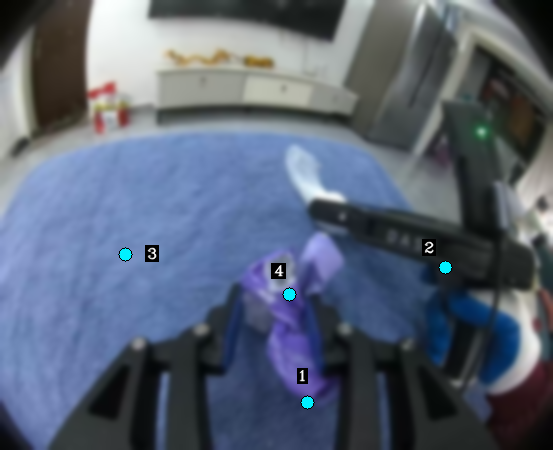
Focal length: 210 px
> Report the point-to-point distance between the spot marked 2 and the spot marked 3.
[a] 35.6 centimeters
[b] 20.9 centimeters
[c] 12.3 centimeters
b
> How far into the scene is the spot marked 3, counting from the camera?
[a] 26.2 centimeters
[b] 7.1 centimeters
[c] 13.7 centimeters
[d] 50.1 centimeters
c
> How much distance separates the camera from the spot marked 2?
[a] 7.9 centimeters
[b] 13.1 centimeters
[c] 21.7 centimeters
a
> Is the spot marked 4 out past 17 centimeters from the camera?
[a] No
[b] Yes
a
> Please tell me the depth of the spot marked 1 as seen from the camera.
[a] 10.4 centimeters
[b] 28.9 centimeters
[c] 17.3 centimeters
a
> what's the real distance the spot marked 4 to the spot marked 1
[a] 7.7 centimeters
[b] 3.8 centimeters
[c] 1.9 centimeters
a
